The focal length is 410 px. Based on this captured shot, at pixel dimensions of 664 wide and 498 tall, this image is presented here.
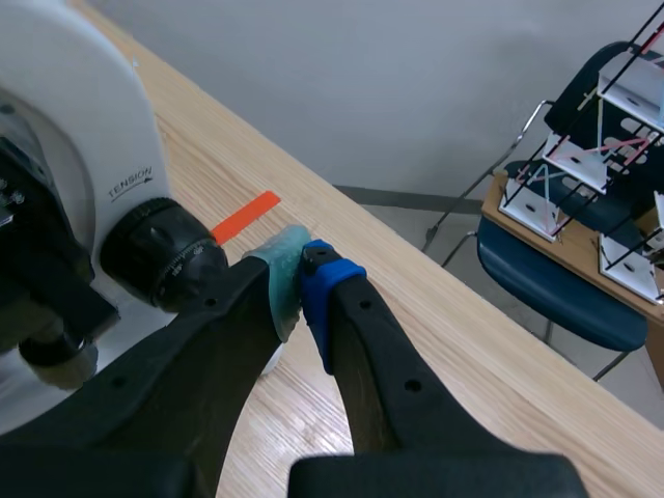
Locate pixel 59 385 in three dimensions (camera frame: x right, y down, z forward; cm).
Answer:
(-13.5, 6.7, 19.3)

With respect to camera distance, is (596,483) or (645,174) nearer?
(596,483)

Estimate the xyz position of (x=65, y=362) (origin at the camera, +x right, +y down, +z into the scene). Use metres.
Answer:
(-0.125, 0.053, 0.184)

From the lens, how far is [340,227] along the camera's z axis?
18.27 inches

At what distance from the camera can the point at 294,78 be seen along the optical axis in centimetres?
107.2

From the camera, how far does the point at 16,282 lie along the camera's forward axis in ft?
0.485

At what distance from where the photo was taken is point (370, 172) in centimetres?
144.0

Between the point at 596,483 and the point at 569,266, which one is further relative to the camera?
the point at 569,266

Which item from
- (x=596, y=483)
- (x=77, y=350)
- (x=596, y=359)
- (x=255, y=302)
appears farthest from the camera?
(x=596, y=359)

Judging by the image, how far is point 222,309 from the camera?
0.086 meters

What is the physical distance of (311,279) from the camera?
0.112m

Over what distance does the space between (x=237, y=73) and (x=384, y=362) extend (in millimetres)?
1080

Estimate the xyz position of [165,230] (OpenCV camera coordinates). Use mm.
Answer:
(-92, -9, 216)

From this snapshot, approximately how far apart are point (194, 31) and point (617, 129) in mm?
1020

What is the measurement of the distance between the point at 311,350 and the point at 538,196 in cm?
94.1

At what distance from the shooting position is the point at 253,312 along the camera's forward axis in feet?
0.329

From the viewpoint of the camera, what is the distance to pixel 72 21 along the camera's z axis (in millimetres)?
131

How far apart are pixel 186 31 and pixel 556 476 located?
1060 millimetres

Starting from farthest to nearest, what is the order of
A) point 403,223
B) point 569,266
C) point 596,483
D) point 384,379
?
point 403,223, point 569,266, point 596,483, point 384,379

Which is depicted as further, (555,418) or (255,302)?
(555,418)

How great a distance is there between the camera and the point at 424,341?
40.8 cm

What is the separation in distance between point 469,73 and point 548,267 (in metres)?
0.568

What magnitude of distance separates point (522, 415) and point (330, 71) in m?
0.954
